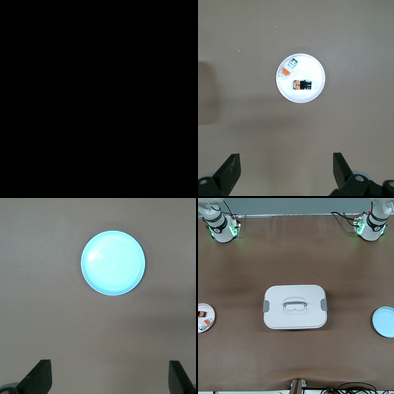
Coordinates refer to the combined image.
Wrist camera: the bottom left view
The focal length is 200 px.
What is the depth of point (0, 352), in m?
0.621
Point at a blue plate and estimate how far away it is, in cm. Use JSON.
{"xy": [113, 263], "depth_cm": 58.7}
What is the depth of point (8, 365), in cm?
62.7
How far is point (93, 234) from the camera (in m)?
0.582
